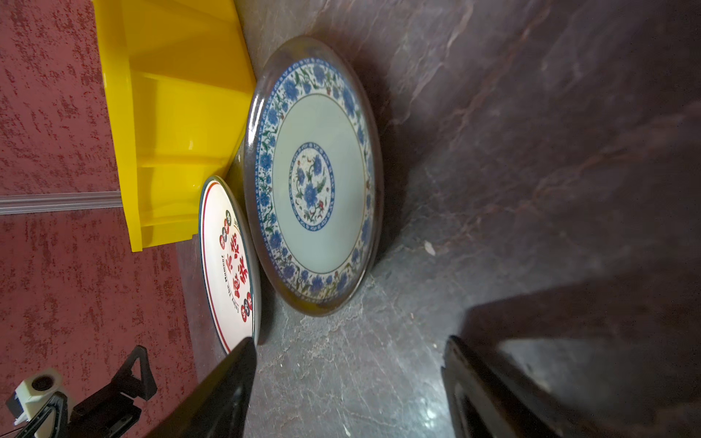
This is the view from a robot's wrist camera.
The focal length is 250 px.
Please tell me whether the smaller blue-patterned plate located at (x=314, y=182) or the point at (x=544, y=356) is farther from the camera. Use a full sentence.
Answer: Of the smaller blue-patterned plate located at (x=314, y=182) and the point at (x=544, y=356), the one sitting further away is the smaller blue-patterned plate located at (x=314, y=182).
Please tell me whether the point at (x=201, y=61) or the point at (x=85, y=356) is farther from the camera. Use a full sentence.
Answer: Of the point at (x=201, y=61) and the point at (x=85, y=356), the one sitting further away is the point at (x=85, y=356).
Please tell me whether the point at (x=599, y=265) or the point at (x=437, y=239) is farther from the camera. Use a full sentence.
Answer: Of the point at (x=599, y=265) and the point at (x=437, y=239), the one sitting further away is the point at (x=437, y=239).
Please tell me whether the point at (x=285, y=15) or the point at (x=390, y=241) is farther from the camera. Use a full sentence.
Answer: Of the point at (x=285, y=15) and the point at (x=390, y=241), the one sitting further away is the point at (x=285, y=15).
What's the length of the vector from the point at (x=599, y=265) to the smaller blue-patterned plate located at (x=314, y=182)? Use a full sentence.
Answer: distance from the point at (x=599, y=265) to the smaller blue-patterned plate located at (x=314, y=182) is roughly 13.2 cm
